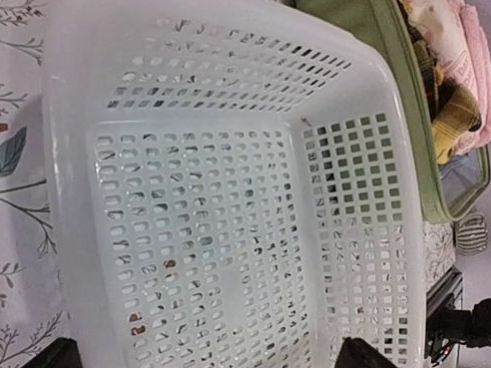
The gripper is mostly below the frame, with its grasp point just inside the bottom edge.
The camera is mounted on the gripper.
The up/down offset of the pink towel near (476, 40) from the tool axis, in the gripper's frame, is 11.7 cm up.
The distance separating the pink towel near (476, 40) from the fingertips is 39.3 cm.
